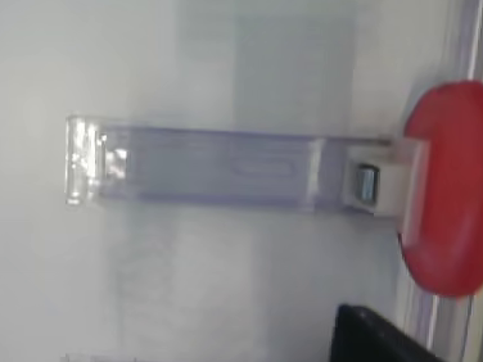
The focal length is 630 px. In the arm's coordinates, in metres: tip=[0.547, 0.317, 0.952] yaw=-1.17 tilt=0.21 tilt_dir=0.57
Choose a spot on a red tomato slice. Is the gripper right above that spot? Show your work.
Red tomato slice: at (459, 189)
Where the gripper would land: (161, 184)
Error right in the image ≈ 0.107 m
Error up in the image ≈ 0.009 m
Image right, in the arm's axes = (cos(yaw), sin(yaw)) = (cos(-1.17), sin(-1.17)) = (0.390, -0.921)
Image up, in the arm's axes = (-sin(yaw), cos(yaw)) = (0.921, 0.390)
Move = error right × image right + error up × image up = 0.107 × (0.390, -0.921) + 0.009 × (0.921, 0.390) = (0.050, -0.095) m
Target = tip + move = (0.547, 0.317) + (0.050, -0.095) = (0.597, 0.222) m
Length of the move = √(0.050² + (-0.095)²) = 0.107 m
Lined up (within 0.02 m)? 0.107 ≥ 0.02, so no
